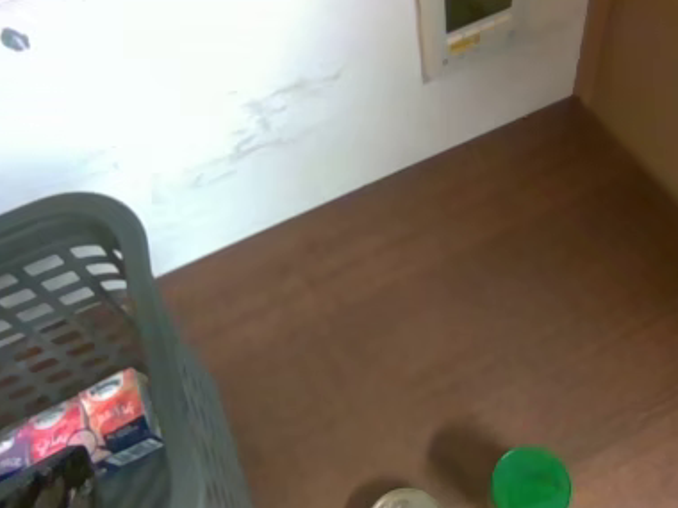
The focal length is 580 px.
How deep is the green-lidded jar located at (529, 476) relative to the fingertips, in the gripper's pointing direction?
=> 293mm
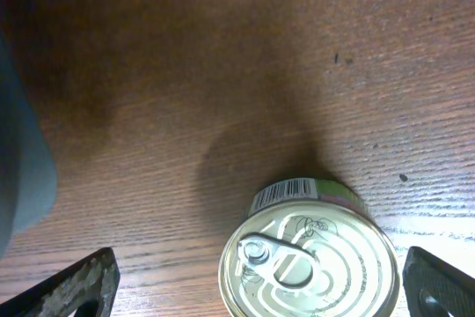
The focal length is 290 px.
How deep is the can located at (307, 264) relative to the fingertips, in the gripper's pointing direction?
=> 19mm
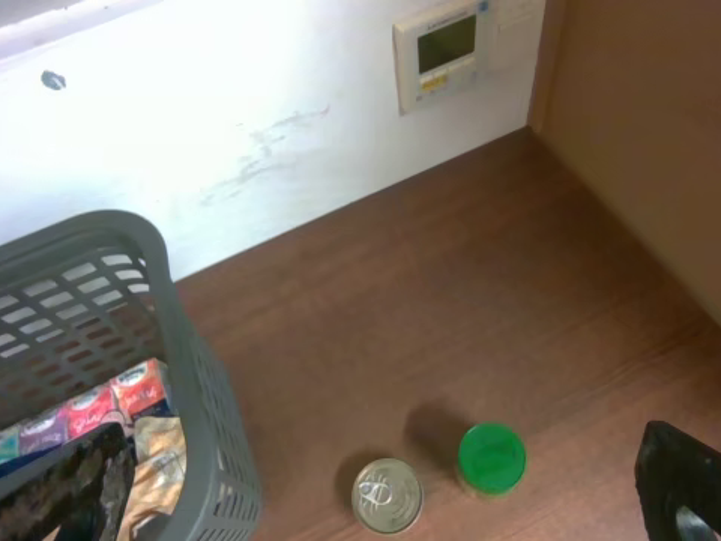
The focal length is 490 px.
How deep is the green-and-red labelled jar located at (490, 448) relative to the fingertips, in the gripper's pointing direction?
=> 292mm
